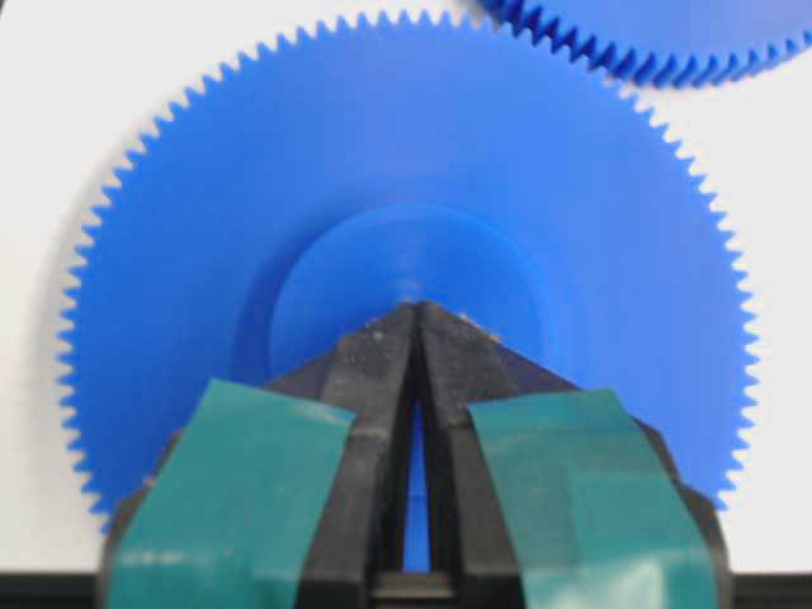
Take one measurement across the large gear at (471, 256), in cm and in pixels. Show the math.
Real span ≈ 13.5 cm
Endpoints: (74, 267), (728, 250)
Apparent span = √((728 − 74)² + (267 − 250)²) = 654 px
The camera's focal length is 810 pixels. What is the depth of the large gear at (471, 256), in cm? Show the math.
Depth = focal length × real span ÷ apparent span = 810 × 13.5 ÷ 654 = 16.7 cm
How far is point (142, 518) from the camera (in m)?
0.068
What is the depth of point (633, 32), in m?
0.159
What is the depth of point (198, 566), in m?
0.063
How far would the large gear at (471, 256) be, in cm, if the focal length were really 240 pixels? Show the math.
Depth = focal length × real span ÷ apparent span = 240 × 13.5 ÷ 654 = 5.0 cm
